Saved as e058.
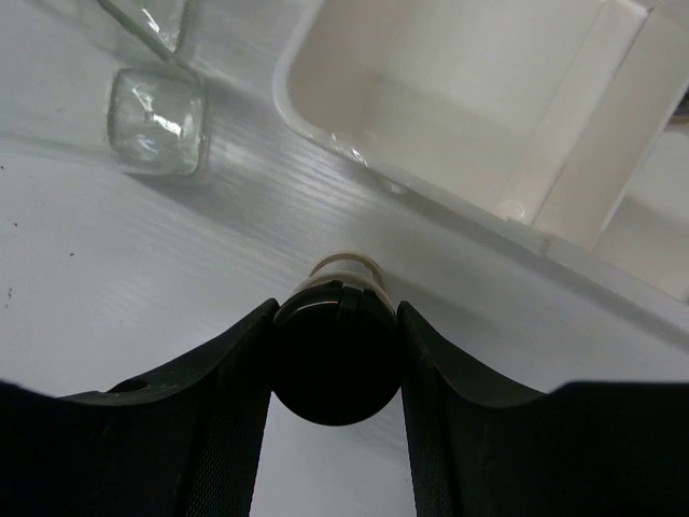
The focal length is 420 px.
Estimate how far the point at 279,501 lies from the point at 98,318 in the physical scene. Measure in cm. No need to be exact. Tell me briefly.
Looks like 14cm.

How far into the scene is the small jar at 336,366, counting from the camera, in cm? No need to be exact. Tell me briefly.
About 12cm from the camera.

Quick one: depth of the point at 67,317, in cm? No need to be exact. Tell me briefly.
About 23cm from the camera.

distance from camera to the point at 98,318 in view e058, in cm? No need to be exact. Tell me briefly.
I'd estimate 23cm.

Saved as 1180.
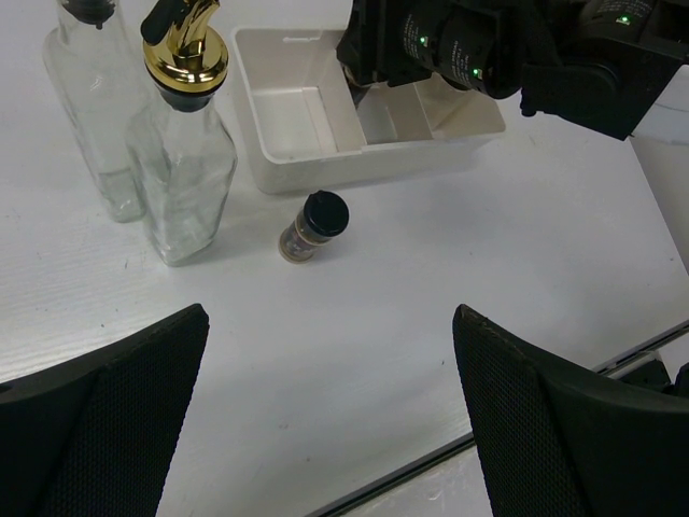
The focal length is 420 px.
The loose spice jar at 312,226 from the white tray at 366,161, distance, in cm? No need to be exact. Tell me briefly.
Estimated: 12cm.

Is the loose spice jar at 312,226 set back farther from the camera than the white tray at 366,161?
no

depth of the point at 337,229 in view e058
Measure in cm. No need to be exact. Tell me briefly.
Approximately 22cm.

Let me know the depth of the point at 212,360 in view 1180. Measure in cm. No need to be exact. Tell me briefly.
Estimated at 40cm.

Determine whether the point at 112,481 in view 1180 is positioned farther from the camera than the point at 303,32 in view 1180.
no

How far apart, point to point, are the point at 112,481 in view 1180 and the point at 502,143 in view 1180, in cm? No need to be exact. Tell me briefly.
approx 63cm

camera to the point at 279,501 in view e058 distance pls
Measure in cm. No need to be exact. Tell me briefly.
The camera is 23cm from the point at 279,501 in view e058.

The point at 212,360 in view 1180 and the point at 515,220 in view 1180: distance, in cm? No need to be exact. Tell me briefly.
Close to 43cm.

